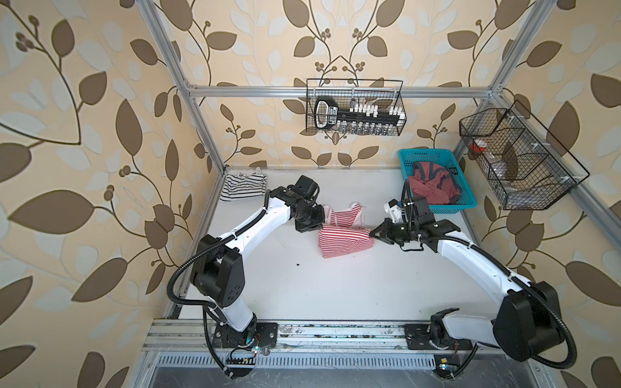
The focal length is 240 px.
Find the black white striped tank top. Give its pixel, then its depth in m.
(239, 185), 1.122 m
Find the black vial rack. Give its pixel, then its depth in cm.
(361, 119), 84.9 cm
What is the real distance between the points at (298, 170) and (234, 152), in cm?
33.6
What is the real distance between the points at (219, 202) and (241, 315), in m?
0.615
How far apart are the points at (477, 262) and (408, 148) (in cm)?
76.4
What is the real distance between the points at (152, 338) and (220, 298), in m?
0.522
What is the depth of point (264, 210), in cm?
54.7
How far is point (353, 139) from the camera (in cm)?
113.2
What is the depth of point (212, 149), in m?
1.147
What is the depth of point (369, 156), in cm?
121.6
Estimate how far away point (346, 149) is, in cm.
118.3
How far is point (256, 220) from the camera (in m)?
0.522
